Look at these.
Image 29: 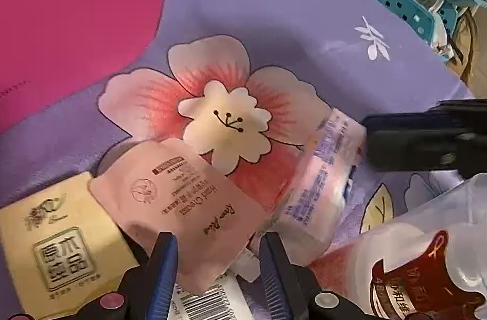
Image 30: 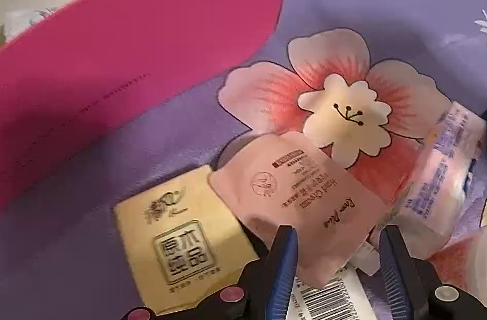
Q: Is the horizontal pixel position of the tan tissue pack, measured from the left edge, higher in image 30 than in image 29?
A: yes
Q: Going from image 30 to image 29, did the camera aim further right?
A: yes
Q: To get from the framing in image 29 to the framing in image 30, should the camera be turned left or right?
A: left
